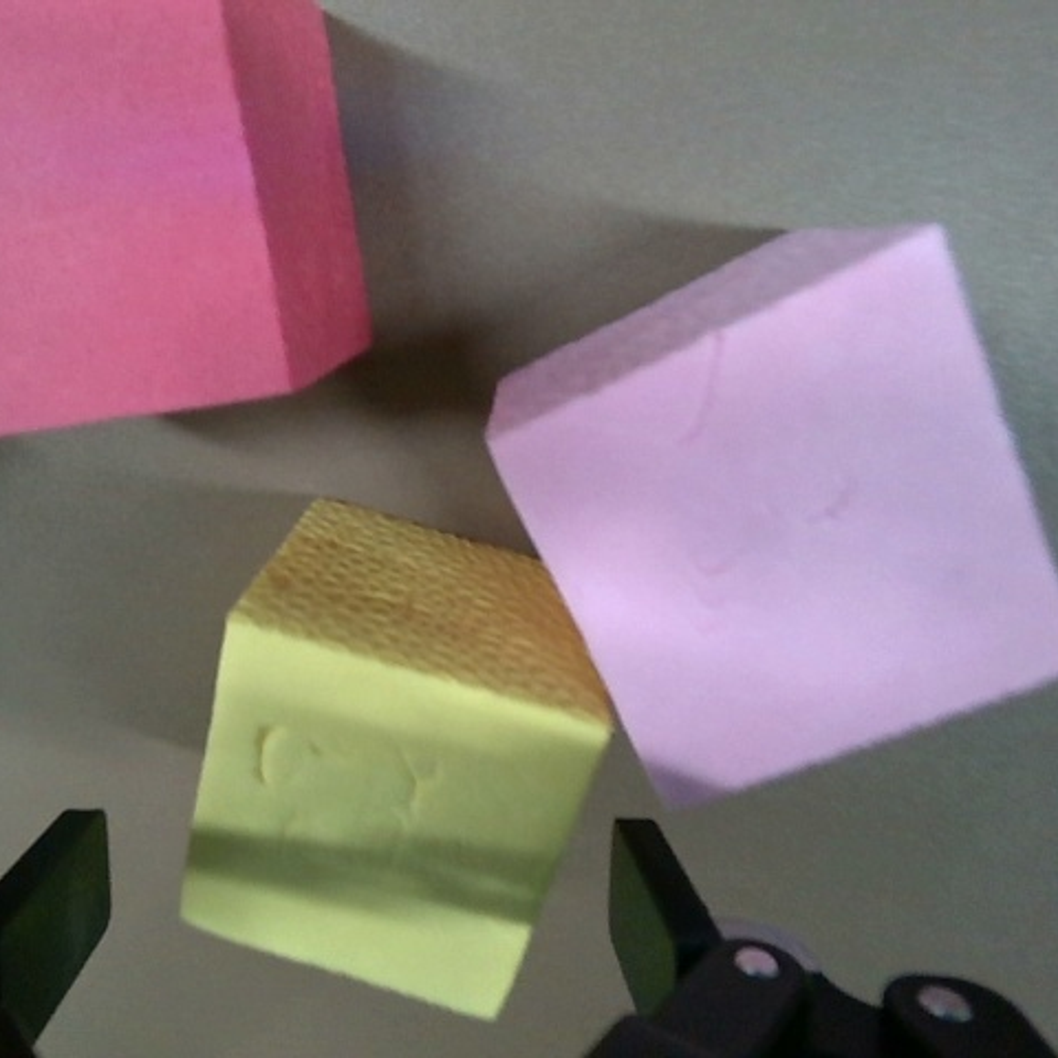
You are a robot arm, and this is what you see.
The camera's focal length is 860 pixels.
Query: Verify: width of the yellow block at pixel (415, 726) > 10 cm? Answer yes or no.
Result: No.
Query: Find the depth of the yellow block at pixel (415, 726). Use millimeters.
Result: 128
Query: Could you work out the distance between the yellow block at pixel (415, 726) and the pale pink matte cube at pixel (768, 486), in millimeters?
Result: 60
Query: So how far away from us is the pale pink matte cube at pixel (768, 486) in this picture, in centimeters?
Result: 10.9
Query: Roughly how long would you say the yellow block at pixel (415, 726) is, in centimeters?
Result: 8.2
